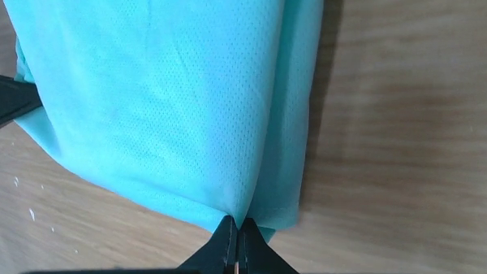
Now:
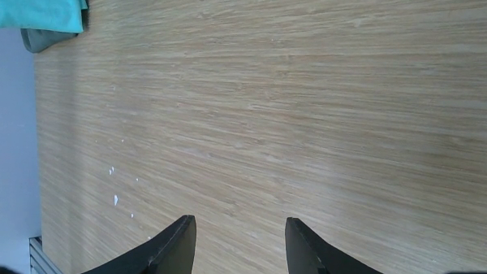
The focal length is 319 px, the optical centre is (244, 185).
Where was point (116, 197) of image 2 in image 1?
[31, 211]
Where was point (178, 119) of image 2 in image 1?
hidden
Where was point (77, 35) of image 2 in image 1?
out of view
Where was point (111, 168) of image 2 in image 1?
[15, 179]
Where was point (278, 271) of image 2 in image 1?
hidden
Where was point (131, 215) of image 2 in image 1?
[52, 229]
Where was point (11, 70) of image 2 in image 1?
out of view
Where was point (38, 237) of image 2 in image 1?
out of view
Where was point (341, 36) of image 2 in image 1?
out of view
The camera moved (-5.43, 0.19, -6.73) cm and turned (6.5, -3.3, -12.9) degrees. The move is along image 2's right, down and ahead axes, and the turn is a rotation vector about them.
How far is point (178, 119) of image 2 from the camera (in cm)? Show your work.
Same point in image 1: hidden, so can't triangulate
Depth by eye ~ 34.3 cm
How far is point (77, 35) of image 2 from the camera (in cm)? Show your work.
Same point in image 1: out of view, so can't triangulate
Depth by eye ~ 48.3 cm
